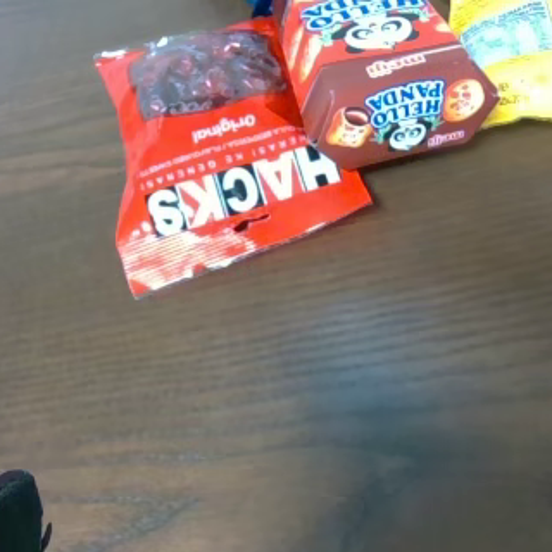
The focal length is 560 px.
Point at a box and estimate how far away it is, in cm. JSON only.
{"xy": [395, 94], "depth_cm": 23.3}
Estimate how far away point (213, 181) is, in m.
0.252
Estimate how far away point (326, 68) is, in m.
0.245
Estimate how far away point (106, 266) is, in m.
0.267
